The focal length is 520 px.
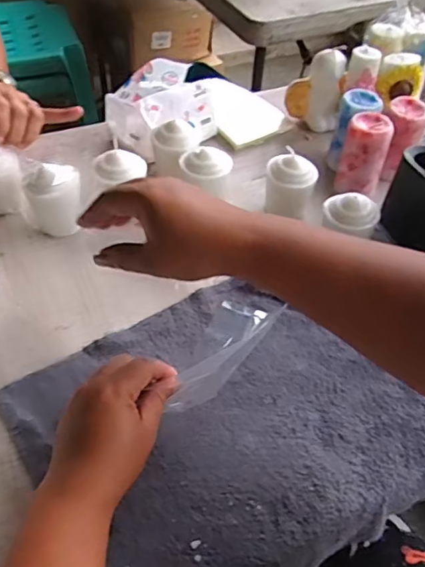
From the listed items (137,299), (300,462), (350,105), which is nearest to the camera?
(300,462)

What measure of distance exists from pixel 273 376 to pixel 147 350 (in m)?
0.117

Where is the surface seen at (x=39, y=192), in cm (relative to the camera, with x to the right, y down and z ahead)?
(-17.5, -9.1, 53.2)

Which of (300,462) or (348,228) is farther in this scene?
(348,228)

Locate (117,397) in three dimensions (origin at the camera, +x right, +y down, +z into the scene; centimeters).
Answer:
(-6.6, 7.9, 35.7)

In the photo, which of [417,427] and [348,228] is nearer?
[417,427]

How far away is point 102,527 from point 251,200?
448 mm

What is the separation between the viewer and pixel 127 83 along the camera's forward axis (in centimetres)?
67.6

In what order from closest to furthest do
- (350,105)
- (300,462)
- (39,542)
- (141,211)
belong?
(39,542)
(141,211)
(300,462)
(350,105)

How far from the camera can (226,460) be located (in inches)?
16.01

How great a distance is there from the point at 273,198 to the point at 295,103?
22.0 cm

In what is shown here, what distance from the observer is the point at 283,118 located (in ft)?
2.474

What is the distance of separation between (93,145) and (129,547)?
0.516 metres

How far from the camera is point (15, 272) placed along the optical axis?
1.750ft

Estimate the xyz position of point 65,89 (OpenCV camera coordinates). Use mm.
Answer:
(-407, -536, 1468)

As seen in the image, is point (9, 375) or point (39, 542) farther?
point (9, 375)

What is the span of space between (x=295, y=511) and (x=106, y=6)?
1.777 meters

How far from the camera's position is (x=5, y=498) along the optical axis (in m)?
0.381

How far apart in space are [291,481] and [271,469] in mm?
18

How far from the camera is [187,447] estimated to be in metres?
0.411

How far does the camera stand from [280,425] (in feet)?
1.403

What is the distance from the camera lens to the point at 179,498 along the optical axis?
38.3 centimetres

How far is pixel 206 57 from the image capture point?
204.5 centimetres
